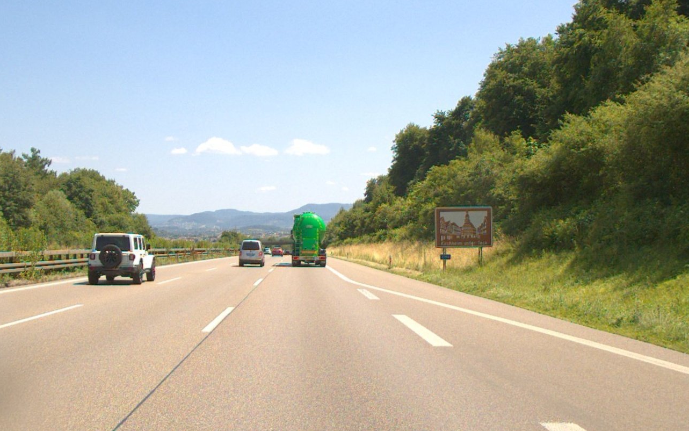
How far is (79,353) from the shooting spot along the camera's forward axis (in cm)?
1198

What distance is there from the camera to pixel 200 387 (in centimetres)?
930

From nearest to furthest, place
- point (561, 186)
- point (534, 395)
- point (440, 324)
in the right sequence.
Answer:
1. point (534, 395)
2. point (440, 324)
3. point (561, 186)

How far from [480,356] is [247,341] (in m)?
3.78

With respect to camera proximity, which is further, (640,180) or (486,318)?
(640,180)

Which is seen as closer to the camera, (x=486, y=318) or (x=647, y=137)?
(x=486, y=318)

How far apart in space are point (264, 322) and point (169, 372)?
699 centimetres

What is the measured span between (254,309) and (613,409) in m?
13.2

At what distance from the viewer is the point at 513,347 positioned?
13554 millimetres

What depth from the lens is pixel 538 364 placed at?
11495 mm

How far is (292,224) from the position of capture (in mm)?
63560

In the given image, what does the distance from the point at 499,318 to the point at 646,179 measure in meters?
18.1

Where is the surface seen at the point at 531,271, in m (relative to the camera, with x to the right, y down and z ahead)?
(7.76, 2.23, 36.60)

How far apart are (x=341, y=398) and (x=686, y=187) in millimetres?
23869

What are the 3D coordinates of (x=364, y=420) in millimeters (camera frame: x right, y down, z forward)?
(177, 1716, 7604)

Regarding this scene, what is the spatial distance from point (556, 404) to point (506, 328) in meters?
7.96

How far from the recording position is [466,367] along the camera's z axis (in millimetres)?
11075

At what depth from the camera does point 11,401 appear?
8.21 metres

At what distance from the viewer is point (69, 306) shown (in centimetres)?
2106

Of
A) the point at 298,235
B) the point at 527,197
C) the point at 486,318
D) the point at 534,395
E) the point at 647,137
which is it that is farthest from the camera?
the point at 298,235

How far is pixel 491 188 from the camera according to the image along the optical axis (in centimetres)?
5777

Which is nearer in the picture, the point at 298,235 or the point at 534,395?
the point at 534,395

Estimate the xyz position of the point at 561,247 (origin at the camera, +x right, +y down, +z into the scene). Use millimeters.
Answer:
(9452, 1332, 38532)
